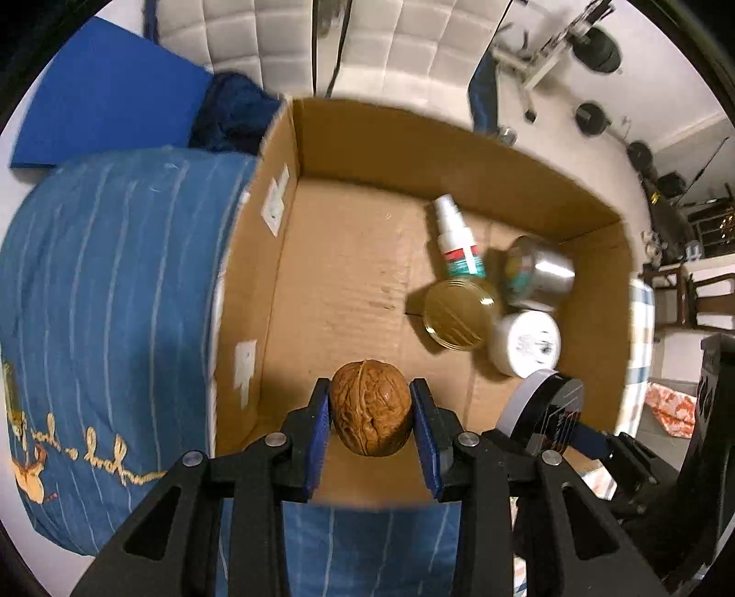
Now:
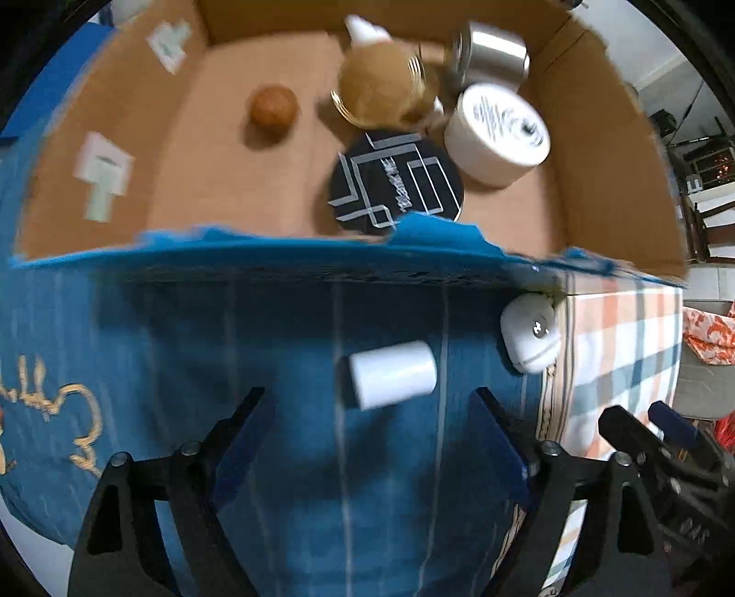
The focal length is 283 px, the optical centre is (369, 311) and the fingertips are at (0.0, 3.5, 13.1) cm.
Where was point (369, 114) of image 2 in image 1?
[448, 339]
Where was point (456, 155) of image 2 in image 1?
[494, 359]
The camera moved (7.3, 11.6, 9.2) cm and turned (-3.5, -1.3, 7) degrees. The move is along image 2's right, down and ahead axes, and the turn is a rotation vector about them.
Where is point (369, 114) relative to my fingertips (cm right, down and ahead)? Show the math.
Same point in image 1: (448, 339)
Lens distortion: too large to triangulate
Depth ≈ 13.5 cm
Right of the camera ≈ 0.0 cm
Down from the camera ≈ -11.5 cm
Offset = (right, down, depth) - fingertips = (0.0, -11.5, 13.5) - (0.0, 3.5, 13.1) = (0.0, -15.0, 0.4) cm
Between the fingers? no
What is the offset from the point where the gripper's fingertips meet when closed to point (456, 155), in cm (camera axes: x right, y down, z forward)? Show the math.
Same point in image 1: (494, 359)
Lens distortion: too large to triangulate
Depth ≈ 15.7 cm
Right of the camera ≈ 5.7 cm
Down from the camera ≈ -10.1 cm
Offset = (right, down, depth) - fingertips = (5.7, -10.1, 15.7) - (0.0, 3.5, 13.1) = (5.7, -13.6, 2.6) cm
Between the fingers? no
